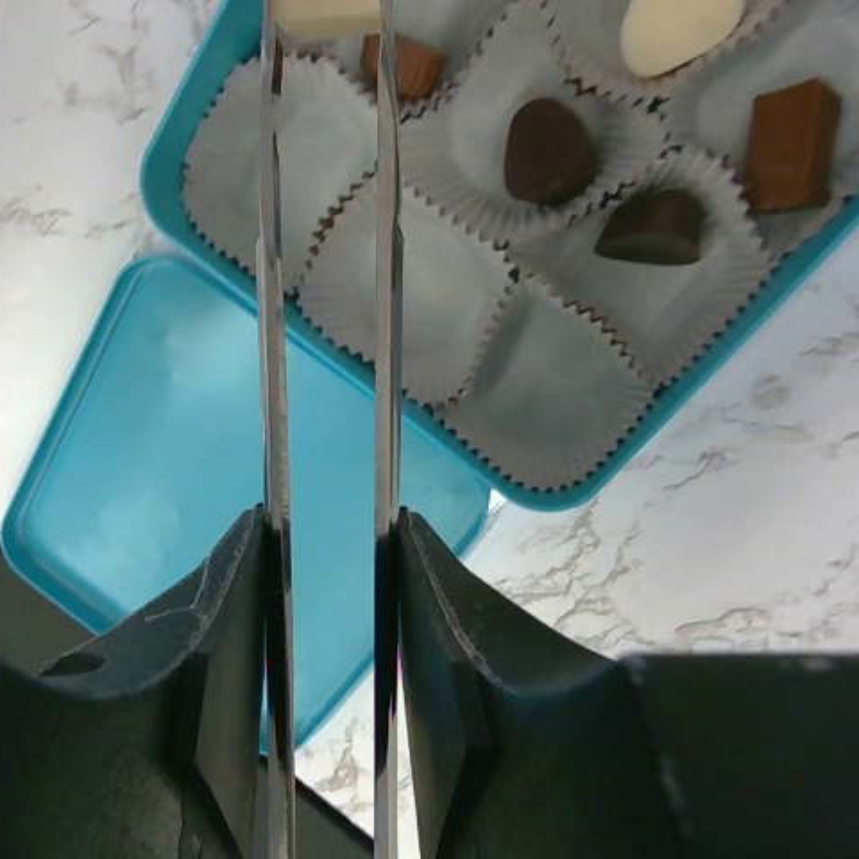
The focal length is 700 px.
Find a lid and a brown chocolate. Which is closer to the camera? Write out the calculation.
Lid: at (144, 469), depth ≈ 33.1 cm
Brown chocolate: at (793, 133), depth ≈ 20.8 cm
Comparison: 20.8 < 33.1
Answer: brown chocolate
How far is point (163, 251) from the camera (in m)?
0.297
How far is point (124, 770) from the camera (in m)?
0.052
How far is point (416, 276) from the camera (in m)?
0.268
